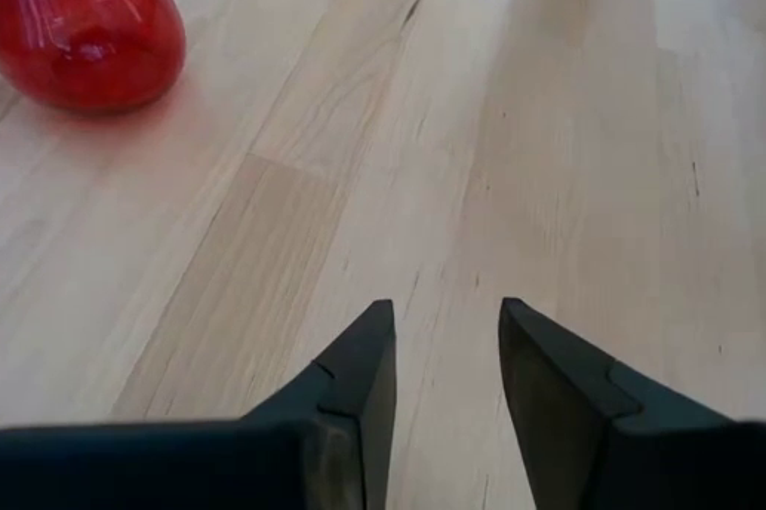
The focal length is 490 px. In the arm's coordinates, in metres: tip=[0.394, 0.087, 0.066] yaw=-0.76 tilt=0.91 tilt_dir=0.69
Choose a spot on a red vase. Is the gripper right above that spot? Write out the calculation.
Red vase: pixel (80, 33)
Going straight down, the gripper lands at: (397, 398)
Gap right in the image ≈ -0.124 m
Gap up in the image ≈ 0.115 m
Image right, in the arm's axes = (cos(yaw), sin(yaw)) = (cos(-0.76), sin(-0.76)) = (0.725, -0.689)
Image up, in the arm's axes = (-sin(yaw), cos(yaw)) = (0.689, 0.725)
Move = gap right · image right + gap up · image up = -0.124 · (0.725, -0.689) + 0.115 · (0.689, 0.725) = (-0.011, 0.169) m
Goal = tip + move = (0.394, 0.087) + (-0.011, 0.169) = (0.383, 0.256) m
Length of the move = √((-0.011)² + 0.169²) = 0.169 m
Lined up (within 0.02 m)? 0.169 ≥ 0.02, so no
